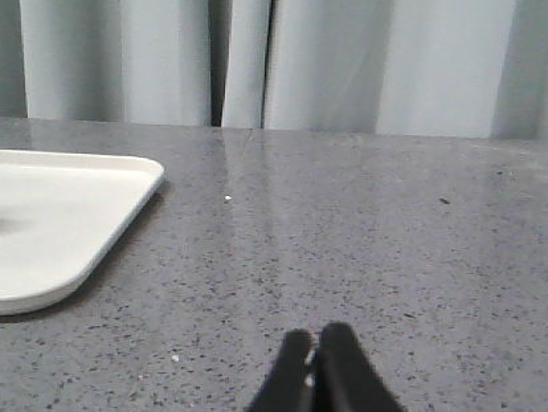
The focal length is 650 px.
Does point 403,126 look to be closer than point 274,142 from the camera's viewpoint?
No

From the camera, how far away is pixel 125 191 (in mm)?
477

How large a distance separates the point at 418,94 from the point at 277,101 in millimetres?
142

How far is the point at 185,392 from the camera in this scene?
0.887ft

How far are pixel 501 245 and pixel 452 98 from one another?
271 mm

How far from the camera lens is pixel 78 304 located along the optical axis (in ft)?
1.102

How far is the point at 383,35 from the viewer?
0.631 meters

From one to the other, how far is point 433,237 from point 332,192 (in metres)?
0.101

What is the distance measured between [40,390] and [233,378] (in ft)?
0.254

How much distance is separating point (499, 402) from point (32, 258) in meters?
0.258

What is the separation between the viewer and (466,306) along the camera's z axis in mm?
336

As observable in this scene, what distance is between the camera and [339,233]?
42.2 cm

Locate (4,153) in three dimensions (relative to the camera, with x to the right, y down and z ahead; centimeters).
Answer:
(-20.7, -4.1, 52.0)

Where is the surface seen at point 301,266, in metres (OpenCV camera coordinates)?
(0.016, 0.035, 0.377)

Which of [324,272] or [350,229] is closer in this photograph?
[324,272]

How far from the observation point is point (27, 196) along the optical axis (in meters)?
0.464

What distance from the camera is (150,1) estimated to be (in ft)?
2.070

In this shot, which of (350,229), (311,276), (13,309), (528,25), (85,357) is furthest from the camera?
(528,25)

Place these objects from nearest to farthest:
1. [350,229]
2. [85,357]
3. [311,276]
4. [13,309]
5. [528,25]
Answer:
1. [85,357]
2. [13,309]
3. [311,276]
4. [350,229]
5. [528,25]

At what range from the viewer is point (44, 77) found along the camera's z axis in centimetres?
66.7

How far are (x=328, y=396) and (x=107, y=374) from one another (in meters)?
0.215

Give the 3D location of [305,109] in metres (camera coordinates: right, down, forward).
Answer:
(0.031, -0.098, 0.655)

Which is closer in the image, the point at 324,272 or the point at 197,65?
the point at 324,272
